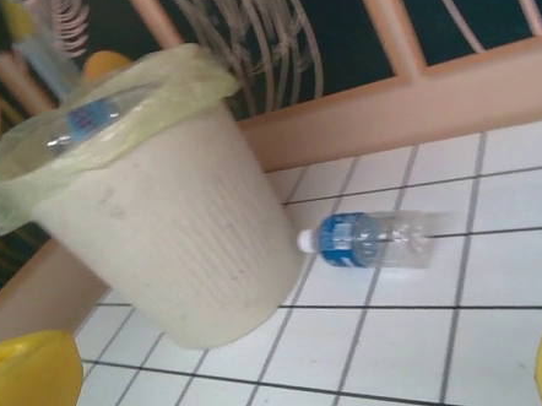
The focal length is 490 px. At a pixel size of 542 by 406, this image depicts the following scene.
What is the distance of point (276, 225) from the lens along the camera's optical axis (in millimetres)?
577

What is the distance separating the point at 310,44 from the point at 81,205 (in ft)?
1.294

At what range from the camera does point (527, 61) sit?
581 millimetres

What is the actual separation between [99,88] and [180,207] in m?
0.276

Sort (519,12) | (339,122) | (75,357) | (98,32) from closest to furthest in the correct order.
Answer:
1. (75,357)
2. (519,12)
3. (339,122)
4. (98,32)

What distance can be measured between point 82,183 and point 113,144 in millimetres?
49

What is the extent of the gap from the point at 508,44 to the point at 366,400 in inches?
17.69

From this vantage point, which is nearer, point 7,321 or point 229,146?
point 229,146

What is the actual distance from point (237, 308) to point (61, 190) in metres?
0.230

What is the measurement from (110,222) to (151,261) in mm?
62

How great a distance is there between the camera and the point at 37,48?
2.857ft

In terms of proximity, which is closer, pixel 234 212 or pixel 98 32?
pixel 234 212

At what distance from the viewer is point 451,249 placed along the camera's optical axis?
1.731ft

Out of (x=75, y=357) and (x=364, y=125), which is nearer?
(x=75, y=357)

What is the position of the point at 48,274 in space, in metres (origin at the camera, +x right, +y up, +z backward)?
(-0.383, -0.122, -0.860)

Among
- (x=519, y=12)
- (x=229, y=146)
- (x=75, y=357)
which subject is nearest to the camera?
(x=75, y=357)

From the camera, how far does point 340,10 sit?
2.075 ft

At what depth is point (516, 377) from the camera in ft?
1.280

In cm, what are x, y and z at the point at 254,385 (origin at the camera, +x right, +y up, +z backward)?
(-1.7, -19.4, -52.8)

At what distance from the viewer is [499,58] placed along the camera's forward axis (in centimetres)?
59.1

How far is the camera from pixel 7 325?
801 mm

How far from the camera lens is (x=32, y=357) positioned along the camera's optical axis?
0.082 metres

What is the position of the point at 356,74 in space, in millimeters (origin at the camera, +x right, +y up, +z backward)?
(124, 187, -688)
